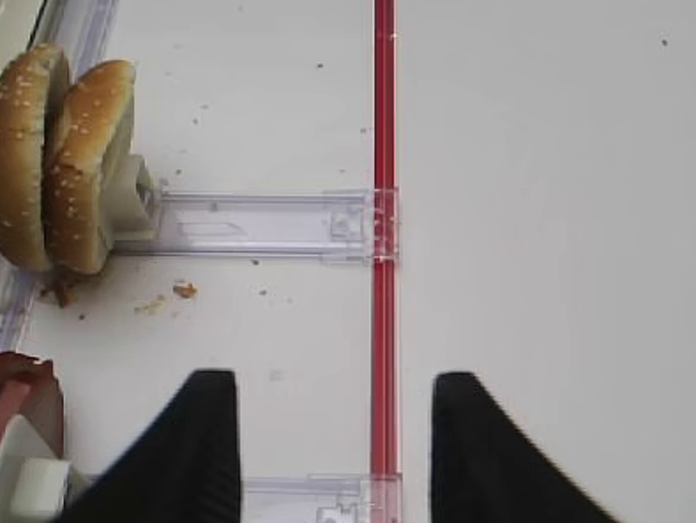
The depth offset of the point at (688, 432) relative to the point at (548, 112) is -0.091 m.
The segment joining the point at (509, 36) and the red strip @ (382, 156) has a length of 0.111 m.
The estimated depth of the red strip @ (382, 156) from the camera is 0.420 m.
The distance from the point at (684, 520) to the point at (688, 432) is 0.034 m.
